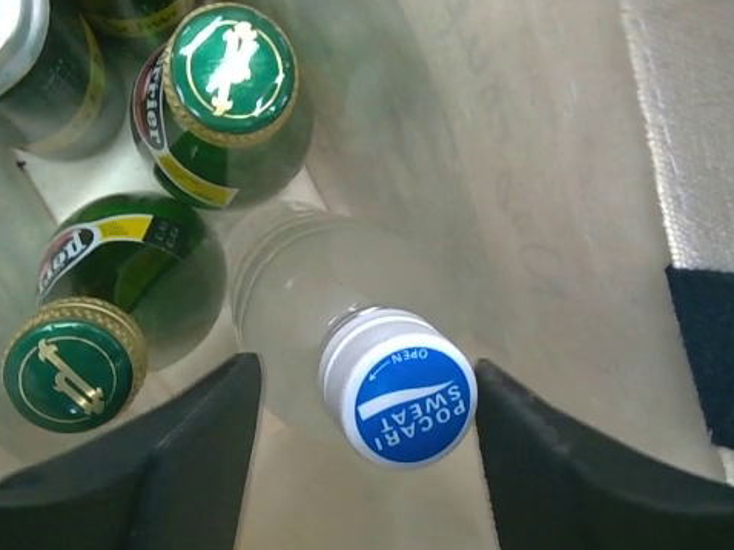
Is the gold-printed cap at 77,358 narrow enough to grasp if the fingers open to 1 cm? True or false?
false
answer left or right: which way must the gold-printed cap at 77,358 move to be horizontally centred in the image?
right
